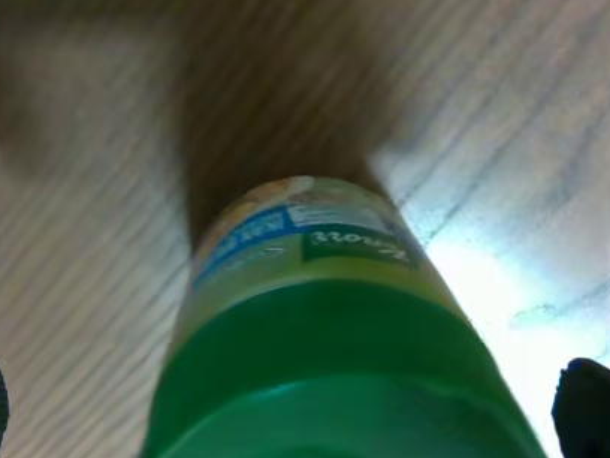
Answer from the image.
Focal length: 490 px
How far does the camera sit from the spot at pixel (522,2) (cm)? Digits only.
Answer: 12
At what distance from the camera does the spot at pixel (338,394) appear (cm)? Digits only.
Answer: 6
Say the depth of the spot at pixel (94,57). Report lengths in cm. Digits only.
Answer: 12
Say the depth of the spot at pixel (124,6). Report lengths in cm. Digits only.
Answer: 12
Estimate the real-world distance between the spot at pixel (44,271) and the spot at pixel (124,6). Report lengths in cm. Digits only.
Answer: 8
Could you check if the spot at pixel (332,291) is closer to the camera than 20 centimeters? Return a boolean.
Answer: true
